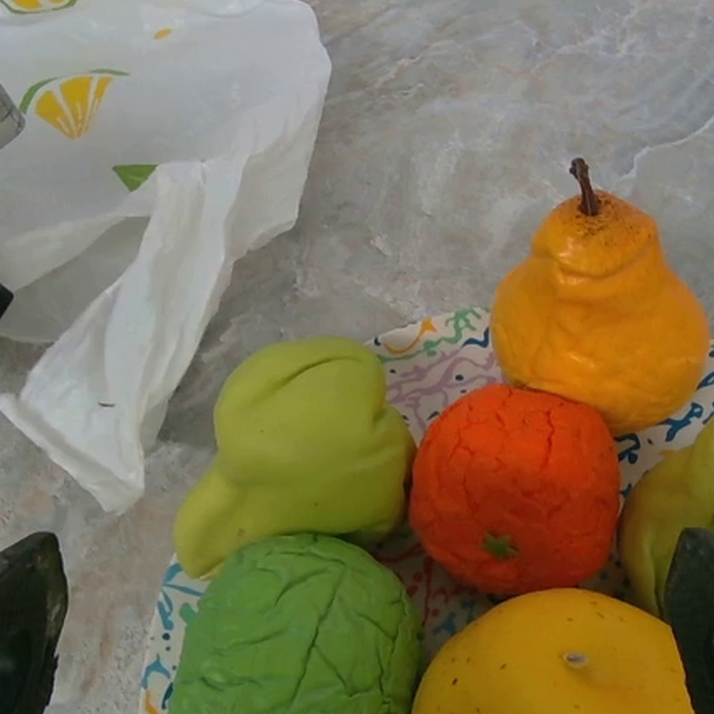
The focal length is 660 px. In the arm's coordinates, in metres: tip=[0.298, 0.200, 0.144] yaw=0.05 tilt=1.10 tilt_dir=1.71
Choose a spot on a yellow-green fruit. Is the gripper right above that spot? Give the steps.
Yellow-green fruit: at (316, 452)
Going straight down, the gripper lands at: (426, 658)
Offset right in the picture ≈ -0.026 m
Offset up in the picture ≈ 0.052 m
Picture right, in the arm's axes = (cos(yaw), sin(yaw)) = (cos(0.05), sin(0.05)) = (0.999, 0.050)
Picture up, in the arm's axes = (-sin(yaw), cos(yaw)) = (-0.050, 0.999)
Move = offset right · picture right + offset up · picture up = -0.026 · (0.999, 0.050) + 0.052 · (-0.050, 0.999) = (-0.029, 0.051) m
Target = tip + move = (0.298, 0.200) + (-0.029, 0.051) = (0.269, 0.251) m
Length of the move = √((-0.029)² + 0.051²) = 0.059 m
Lined up (within 0.02 m)? 0.059 ≥ 0.02, so no
